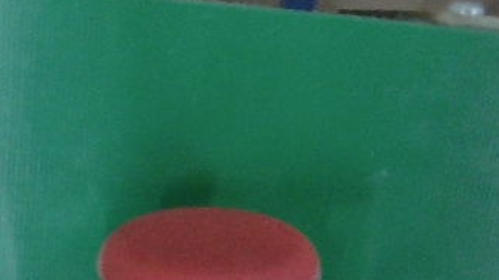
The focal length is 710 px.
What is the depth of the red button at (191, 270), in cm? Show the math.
True size ~ 4.1 cm
Opposite edges: (99, 270), (319, 270)
Size in the image = 319 - 99 = 220 px
Depth = focal length * true size / size in the image = 710 * 4.1 / 220 = 13.2 cm
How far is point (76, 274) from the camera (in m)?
0.156
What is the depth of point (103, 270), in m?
0.133
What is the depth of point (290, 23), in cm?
14.3
